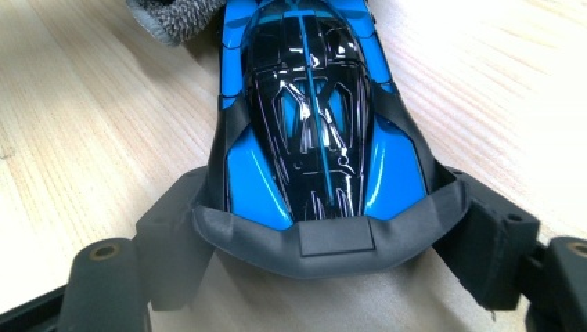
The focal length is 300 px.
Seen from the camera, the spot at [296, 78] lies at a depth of 9.2 centimetres.
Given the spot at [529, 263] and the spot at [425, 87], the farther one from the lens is the spot at [425, 87].
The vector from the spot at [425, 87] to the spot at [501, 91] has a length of 3.4 centimetres.
